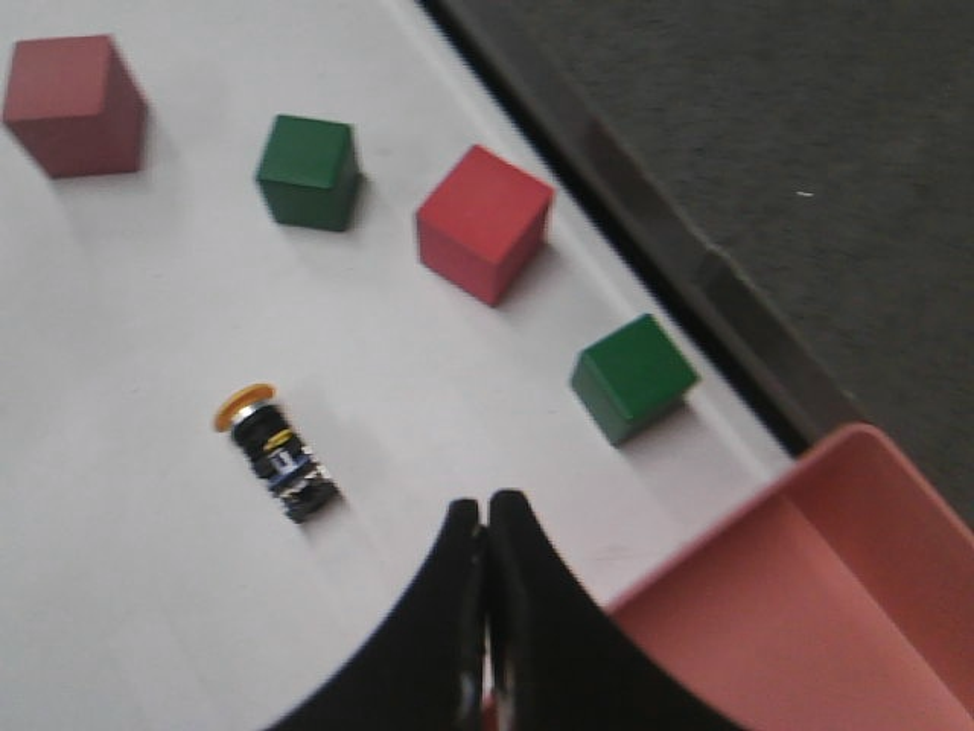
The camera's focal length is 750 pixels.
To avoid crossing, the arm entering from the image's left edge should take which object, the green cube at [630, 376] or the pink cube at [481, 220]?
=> the pink cube
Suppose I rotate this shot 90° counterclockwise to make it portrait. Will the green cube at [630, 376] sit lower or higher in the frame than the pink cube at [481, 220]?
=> higher
